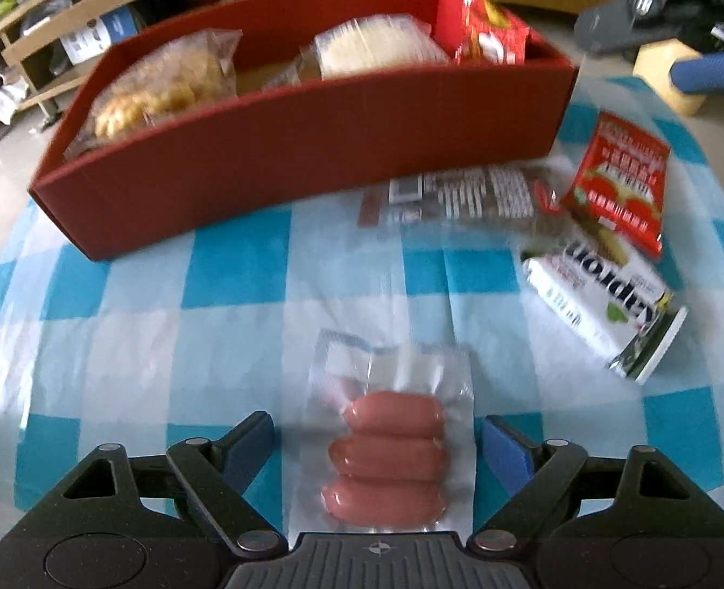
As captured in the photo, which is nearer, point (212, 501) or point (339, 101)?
point (212, 501)

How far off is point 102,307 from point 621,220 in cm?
28.0

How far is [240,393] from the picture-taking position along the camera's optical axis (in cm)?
16.4

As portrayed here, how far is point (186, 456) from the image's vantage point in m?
0.087

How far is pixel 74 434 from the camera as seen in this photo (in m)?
0.157

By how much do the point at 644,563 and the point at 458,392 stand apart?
11.8 centimetres

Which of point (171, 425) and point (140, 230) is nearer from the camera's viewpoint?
point (171, 425)

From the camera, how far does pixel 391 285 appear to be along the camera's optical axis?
185 millimetres

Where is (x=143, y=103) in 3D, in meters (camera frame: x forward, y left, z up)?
(0.162, 0.108, 0.096)

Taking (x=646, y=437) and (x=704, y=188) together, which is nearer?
(x=646, y=437)

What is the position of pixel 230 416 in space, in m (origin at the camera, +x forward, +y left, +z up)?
(0.160, 0.057, -0.051)

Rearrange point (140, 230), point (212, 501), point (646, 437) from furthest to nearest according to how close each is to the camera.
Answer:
point (140, 230) → point (646, 437) → point (212, 501)

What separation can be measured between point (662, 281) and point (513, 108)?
116 mm

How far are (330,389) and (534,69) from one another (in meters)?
0.177

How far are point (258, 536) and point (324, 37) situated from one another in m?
0.242

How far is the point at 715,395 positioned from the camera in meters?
0.148

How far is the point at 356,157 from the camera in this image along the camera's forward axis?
0.194 m

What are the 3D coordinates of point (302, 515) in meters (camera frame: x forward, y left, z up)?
(0.138, 0.024, -0.085)

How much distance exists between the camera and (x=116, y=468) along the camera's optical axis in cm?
7.3

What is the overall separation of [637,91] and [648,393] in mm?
293

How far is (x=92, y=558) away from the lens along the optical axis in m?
0.044

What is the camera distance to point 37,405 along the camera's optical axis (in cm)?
16.5

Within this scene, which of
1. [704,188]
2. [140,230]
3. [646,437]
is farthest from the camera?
[704,188]
